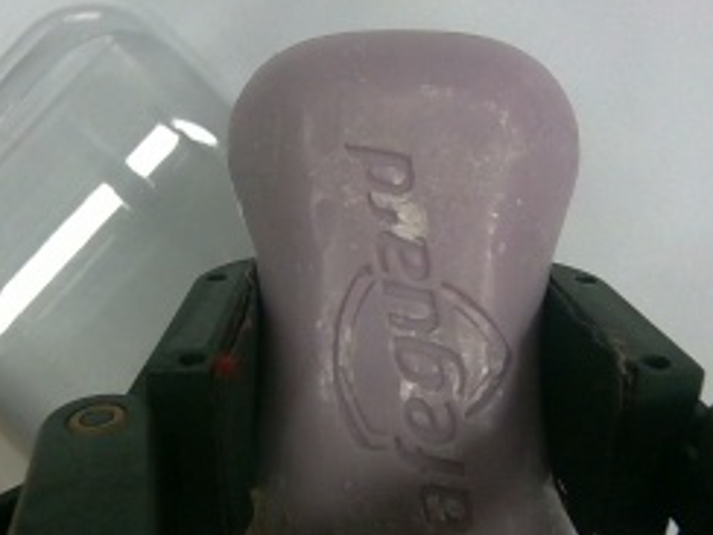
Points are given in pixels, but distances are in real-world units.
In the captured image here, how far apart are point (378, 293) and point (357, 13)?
10.6cm

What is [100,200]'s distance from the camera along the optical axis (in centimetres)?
15.5

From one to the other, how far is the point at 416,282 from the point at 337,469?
24mm

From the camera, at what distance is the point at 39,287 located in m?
0.154

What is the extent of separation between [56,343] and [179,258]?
3.7 centimetres

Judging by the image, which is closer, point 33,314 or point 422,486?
point 422,486

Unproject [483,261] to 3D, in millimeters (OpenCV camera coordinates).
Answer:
(15, -1, 75)

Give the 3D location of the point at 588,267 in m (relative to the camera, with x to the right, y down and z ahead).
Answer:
(0.057, 0.000, 0.158)

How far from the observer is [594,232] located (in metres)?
0.159

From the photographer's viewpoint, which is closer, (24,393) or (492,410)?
(492,410)

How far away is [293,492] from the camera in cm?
7.4

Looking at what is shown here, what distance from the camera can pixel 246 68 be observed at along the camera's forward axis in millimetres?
157

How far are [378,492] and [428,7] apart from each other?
12.6cm

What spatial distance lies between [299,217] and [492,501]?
40mm

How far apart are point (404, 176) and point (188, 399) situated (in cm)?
3.5

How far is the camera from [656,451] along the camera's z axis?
6.8cm

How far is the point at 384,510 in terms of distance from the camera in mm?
72

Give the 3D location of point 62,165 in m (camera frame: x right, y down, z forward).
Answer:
(-0.073, -0.025, 0.155)

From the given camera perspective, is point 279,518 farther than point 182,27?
No

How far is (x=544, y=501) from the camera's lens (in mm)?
78

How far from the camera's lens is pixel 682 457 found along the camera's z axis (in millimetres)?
68
